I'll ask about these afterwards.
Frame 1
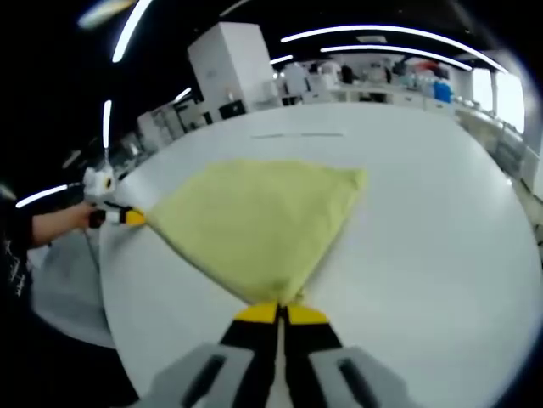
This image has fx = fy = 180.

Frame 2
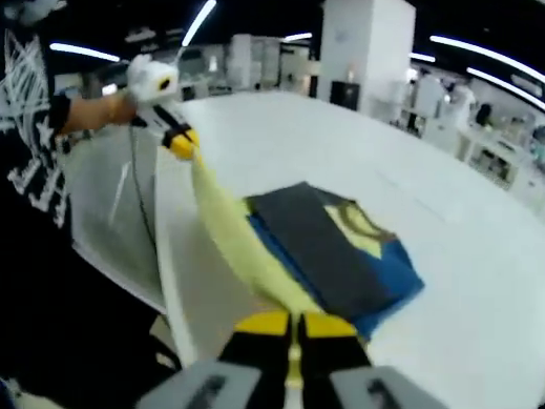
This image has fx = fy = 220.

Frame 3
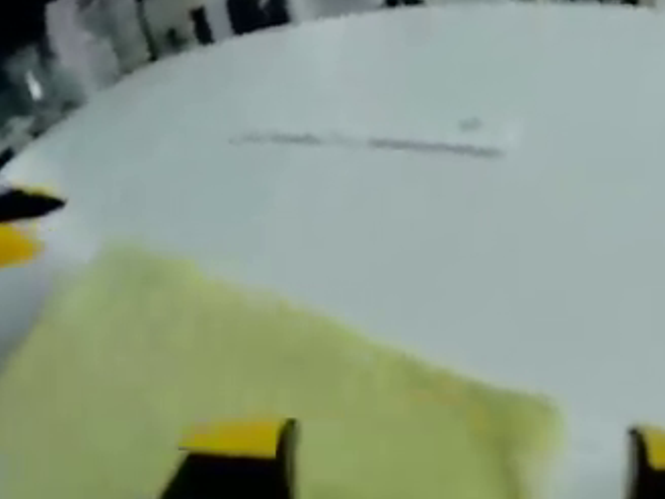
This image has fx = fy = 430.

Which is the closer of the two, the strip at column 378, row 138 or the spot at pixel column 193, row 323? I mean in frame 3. For the strip at column 378, row 138 versus the spot at pixel column 193, row 323, closer to the camera is the spot at pixel column 193, row 323.
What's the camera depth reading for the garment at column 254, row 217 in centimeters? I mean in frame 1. In camera coordinates, the garment at column 254, row 217 has a depth of 21.0 centimetres.
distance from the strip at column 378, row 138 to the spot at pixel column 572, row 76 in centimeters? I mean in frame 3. From the strip at column 378, row 138 to the spot at pixel column 572, row 76 it is 21.2 centimetres.
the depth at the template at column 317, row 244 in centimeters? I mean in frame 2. The distance between the lens and the template at column 317, row 244 is 34.1 centimetres.
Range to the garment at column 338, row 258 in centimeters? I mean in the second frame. From the lens, the garment at column 338, row 258 is about 31.7 centimetres away.
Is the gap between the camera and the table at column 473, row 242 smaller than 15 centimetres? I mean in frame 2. no
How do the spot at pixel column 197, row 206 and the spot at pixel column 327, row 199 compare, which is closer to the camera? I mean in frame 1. Of the spot at pixel column 197, row 206 and the spot at pixel column 327, row 199, the camera is closer to the spot at pixel column 327, row 199.
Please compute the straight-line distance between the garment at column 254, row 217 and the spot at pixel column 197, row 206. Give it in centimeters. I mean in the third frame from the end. In the real scene, the garment at column 254, row 217 and the spot at pixel column 197, row 206 are separated by 12.2 centimetres, point to point.
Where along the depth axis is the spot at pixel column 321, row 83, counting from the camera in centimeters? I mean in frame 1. The spot at pixel column 321, row 83 is at a depth of 174.3 centimetres.
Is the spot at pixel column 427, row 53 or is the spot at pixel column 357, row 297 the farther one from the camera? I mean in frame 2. Of the spot at pixel column 427, row 53 and the spot at pixel column 357, row 297, the one with the larger depth is the spot at pixel column 427, row 53.
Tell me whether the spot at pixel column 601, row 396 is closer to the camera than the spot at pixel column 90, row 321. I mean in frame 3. yes
